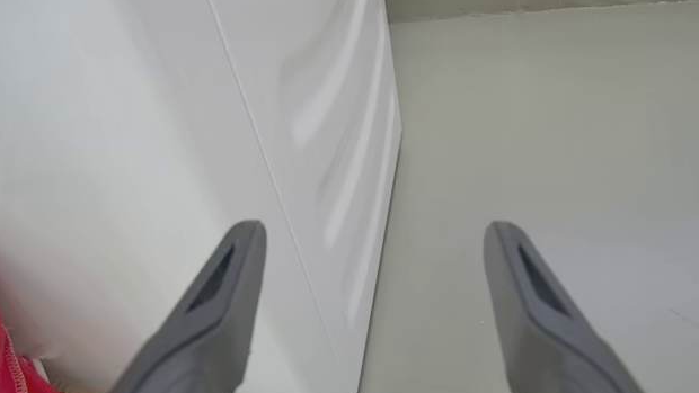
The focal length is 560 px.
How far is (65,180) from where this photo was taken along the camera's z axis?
24.5 centimetres

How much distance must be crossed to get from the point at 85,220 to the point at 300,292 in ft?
0.436

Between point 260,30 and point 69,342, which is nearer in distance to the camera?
point 260,30

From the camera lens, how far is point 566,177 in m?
0.655

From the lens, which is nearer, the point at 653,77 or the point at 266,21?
the point at 266,21

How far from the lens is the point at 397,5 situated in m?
0.989

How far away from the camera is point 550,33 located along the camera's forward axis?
2.960 ft

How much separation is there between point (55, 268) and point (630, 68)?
78.6 centimetres

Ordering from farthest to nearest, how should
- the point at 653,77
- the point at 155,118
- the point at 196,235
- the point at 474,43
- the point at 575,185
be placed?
the point at 474,43 → the point at 653,77 → the point at 575,185 → the point at 196,235 → the point at 155,118

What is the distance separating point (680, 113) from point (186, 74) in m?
0.690

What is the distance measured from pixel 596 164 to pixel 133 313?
553 mm

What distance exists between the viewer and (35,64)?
202 mm

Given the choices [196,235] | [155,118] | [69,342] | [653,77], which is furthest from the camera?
[653,77]

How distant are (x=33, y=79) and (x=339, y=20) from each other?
0.902ft

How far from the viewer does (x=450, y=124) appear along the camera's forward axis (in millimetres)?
766

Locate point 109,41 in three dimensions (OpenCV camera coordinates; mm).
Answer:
(-83, -53, 190)

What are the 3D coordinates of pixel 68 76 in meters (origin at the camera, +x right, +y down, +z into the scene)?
(-0.104, -0.044, 0.203)

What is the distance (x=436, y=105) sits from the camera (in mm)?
805

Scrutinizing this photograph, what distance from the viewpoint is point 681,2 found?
89.9 cm

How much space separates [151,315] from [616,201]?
0.512 m

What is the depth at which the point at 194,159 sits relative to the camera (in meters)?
0.226

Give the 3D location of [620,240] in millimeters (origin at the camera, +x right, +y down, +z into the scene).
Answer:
(282, 46, 573)

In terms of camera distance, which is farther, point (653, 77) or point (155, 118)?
point (653, 77)
